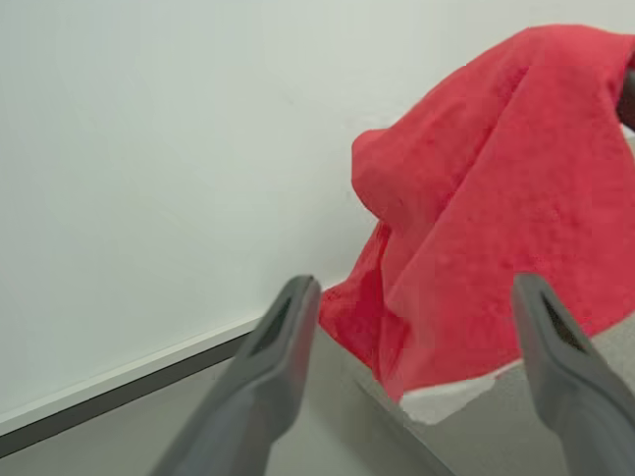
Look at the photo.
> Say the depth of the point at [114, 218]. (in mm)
668 mm.
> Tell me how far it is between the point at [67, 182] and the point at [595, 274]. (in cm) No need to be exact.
61 cm.
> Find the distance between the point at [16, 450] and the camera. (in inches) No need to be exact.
28 in.
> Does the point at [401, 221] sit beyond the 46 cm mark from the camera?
Nope.
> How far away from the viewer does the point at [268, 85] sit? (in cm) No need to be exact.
71 cm.
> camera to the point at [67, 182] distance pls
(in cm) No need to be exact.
62 cm.
